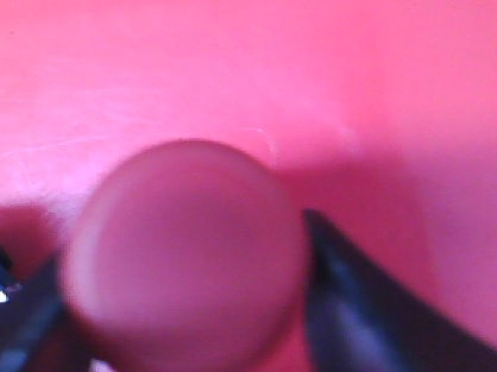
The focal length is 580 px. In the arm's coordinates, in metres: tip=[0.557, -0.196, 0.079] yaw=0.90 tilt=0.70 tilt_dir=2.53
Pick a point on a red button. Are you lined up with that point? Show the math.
Red button: pixel (189, 275)
Where the gripper would land, going straight down: (210, 261)
Error right in the image ≈ -0.001 m
Error up in the image ≈ -0.005 m
Image right, in the arm's axes = (cos(yaw), sin(yaw)) = (cos(0.90), sin(0.90)) = (0.622, 0.783)
Image up, in the arm's axes = (-sin(yaw), cos(yaw)) = (-0.783, 0.622)
Move = error right × image right + error up × image up = -0.001 × (0.622, 0.783) + (-0.005) × (-0.783, 0.622) = (0.003, -0.004) m
Target = tip + move = (0.557, -0.196) + (0.003, -0.004) = (0.560, -0.200) m
Distance to move = √(0.003² + (-0.004)²) = 0.005 m
Lined up (within 0.02 m)? 0.005 < 0.02, so yes
